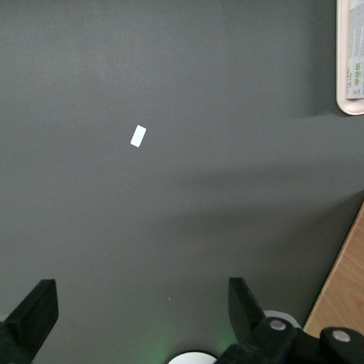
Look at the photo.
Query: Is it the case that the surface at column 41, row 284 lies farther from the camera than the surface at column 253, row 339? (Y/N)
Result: Y
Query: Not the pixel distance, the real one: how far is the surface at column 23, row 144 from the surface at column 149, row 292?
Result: 0.397 m
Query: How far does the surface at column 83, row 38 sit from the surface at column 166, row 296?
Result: 0.531 m
